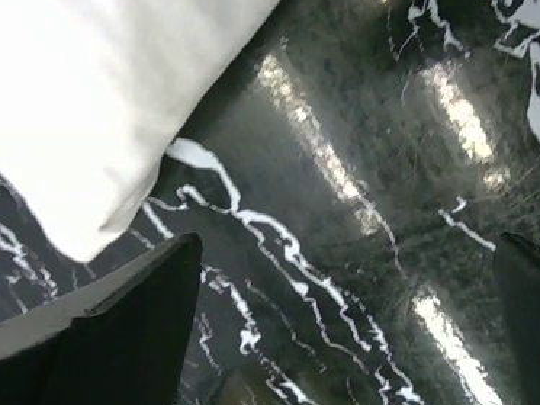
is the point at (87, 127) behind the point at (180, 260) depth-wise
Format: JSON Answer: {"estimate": true}
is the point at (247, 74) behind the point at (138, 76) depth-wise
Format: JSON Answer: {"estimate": true}
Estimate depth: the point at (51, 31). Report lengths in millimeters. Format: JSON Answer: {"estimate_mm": 157}
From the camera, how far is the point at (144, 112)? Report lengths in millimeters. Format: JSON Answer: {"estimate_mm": 166}
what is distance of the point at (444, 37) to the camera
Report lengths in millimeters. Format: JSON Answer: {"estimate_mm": 144}
